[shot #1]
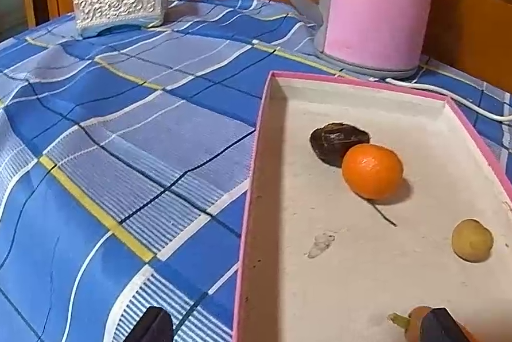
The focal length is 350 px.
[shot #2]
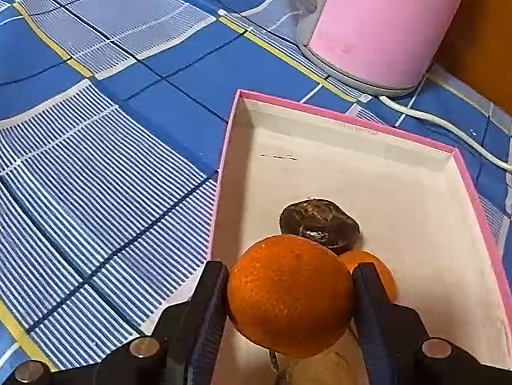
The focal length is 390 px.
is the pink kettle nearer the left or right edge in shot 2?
right

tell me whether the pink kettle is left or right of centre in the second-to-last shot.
right

